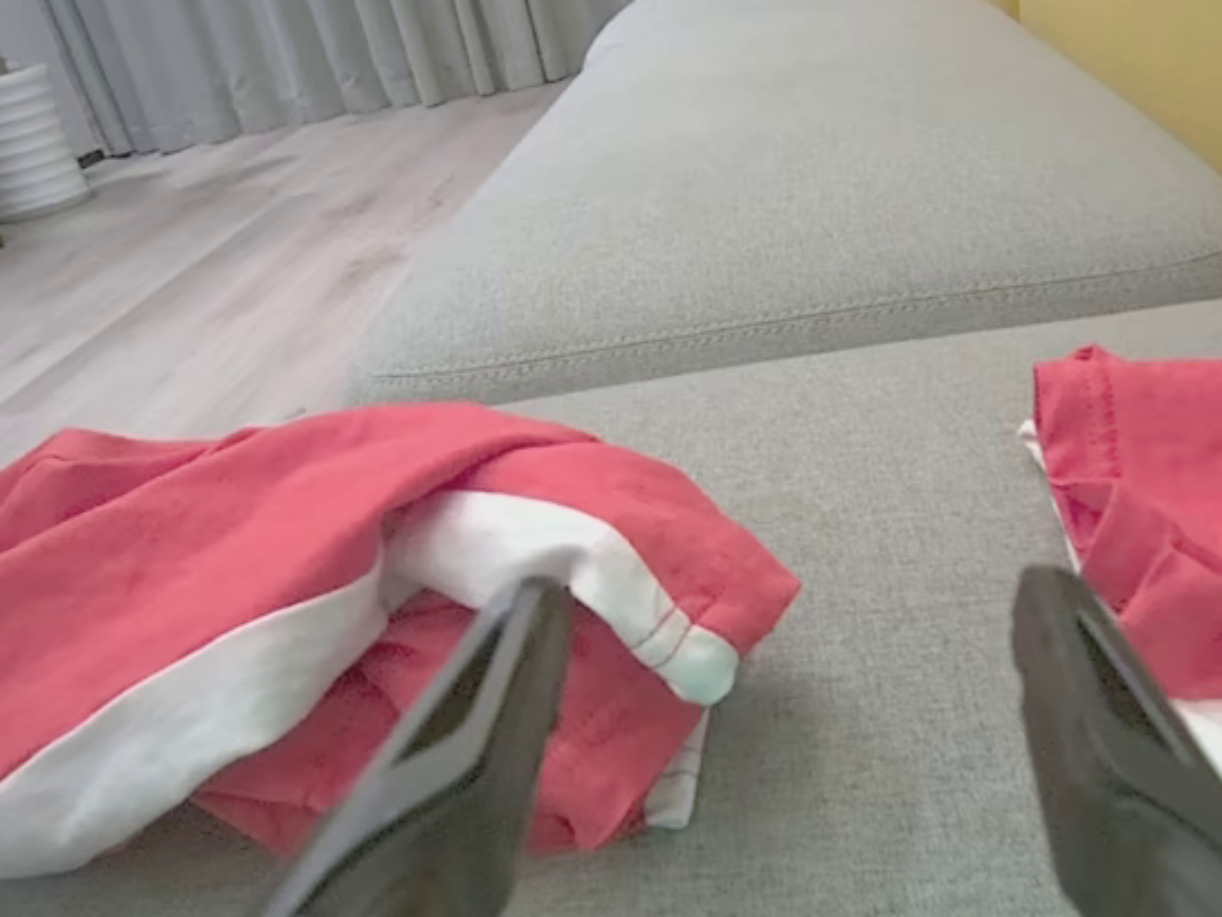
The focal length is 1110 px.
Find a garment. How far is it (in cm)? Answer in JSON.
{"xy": [178, 634], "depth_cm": 21.6}
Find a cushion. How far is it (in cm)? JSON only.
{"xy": [818, 178], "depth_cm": 68.9}
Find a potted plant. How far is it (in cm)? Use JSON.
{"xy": [28, 167], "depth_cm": 288.7}
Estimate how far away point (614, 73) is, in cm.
123.1
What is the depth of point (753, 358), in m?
0.602
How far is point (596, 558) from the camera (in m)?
0.200
